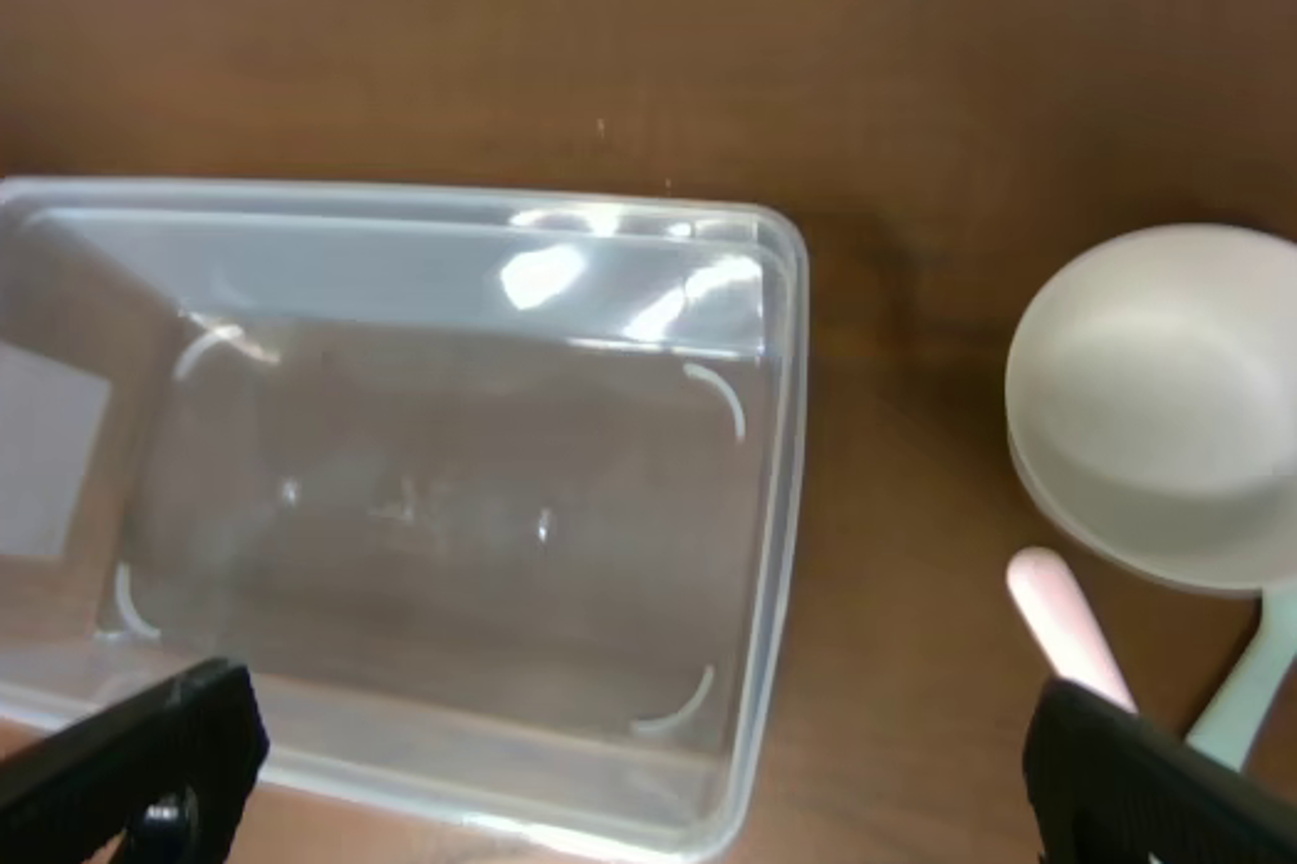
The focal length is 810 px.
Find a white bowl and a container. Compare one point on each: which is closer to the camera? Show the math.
White bowl: pixel (1219, 394), depth ≈ 29.5 cm
Container: pixel (355, 434), depth ≈ 35.9 cm
Comparison: 29.5 < 35.9
Answer: white bowl
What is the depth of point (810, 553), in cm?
30.9
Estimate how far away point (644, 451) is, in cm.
33.2
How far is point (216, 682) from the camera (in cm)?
8.9
